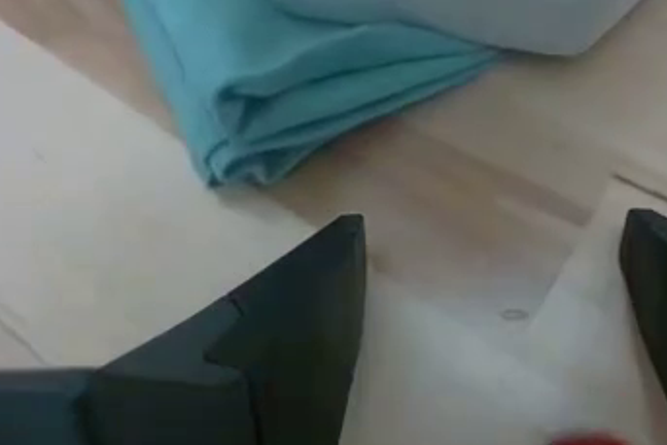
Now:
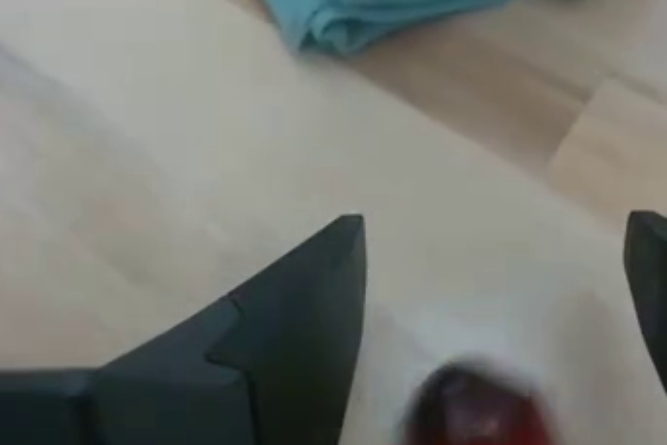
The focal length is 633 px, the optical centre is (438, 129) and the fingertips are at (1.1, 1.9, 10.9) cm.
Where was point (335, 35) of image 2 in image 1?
[247, 170]
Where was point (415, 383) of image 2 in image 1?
out of view
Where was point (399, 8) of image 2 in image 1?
[323, 123]
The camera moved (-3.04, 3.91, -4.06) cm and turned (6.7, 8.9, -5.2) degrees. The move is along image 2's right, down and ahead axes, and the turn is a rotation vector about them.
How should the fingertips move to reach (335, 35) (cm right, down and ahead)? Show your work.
In image 1: (247, 170)
Lens distortion: small
With the camera's turn undone = (247, 170) rotated by (-6.7, -8.9, 5.2) degrees = (123, 227)
Shift in x = 123 − 335 = -212 px
Pixels from centre = 123 − 438 = -315 px
Depth = (focal length × move right − pixels from centre × move ahead) / shift = (633 × (-3.04) − (-315) × (-4.06)) / (-212) = (-1924.32 − 1278.9) / (-212) = -3203.22 / (-212) = 15.1 cm
Right of the camera = (x − centre x) × depth / focal length = (335 − 438) × 15.1 / 633 = -2.5 cm
Down from the camera = (y − centre y) × depth / focal length = (35 − 129) × 15.1 / 633 = -2.2 cm
Offset = (right, down, depth) − fingertips = (-2.5, -2.2, 15.1) − (1.1, 1.9, 10.9) = (-3.6, -4.1, 4.2) cm
Between the fingers? no
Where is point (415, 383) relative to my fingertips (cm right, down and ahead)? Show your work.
In image 1: out of view, so can't triangulate
Depth ≈ 11.4 cm
Right of the camera = (x − centre x) × depth / focal length = (415 − 438) × 11.4 / 633 = -0.4 cm
Down from the camera = (y − centre y) × depth / focal length = (383 − 129) × 11.4 / 633 = 4.6 cm
Offset = (right, down, depth) − fingertips = (-0.4, 4.6, 11.4) − (1.1, 1.9, 10.9) = (-1.5, 2.7, 0.5) cm
Between the fingers? no
